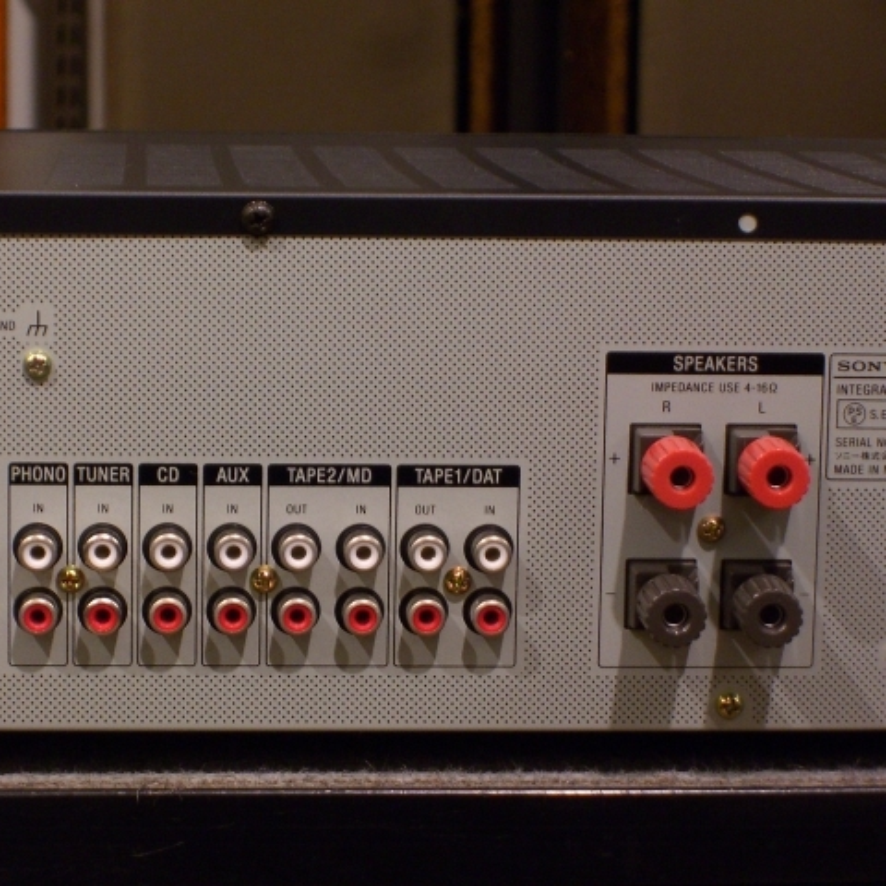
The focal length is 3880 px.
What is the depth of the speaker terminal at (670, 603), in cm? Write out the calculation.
Opposite edges: (666, 558), (666, 647)
Real span ≈ 1.9 cm
Apparent span = 647 − 558 = 89 px
Distance from the camera = focal length × real span / apparent span = 3880 × 1.9 / 89 = 82.8 cm
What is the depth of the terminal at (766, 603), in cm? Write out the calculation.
Opposite edges: (761, 559), (761, 647)
Real span ≈ 1.9 cm
Apparent span = 647 − 559 = 88 px
Distance from the camera = focal length × real span / apparent span = 3880 × 1.9 / 88 = 83.8 cm
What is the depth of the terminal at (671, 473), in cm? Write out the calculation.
Opposite edges: (675, 424), (675, 511)
Real span ≈ 1.9 cm
Apparent span = 511 − 424 = 87 px
Distance from the camera = focal length × real span / apparent span = 3880 × 1.9 / 87 = 84.7 cm
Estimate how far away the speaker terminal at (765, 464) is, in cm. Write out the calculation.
Opposite edges: (724, 471), (810, 471)
Real span ≈ 1.9 cm
Apparent span = 810 − 724 = 86 px
Distance from the camera = focal length × real span / apparent span = 3880 × 1.9 / 86 = 85.7 cm
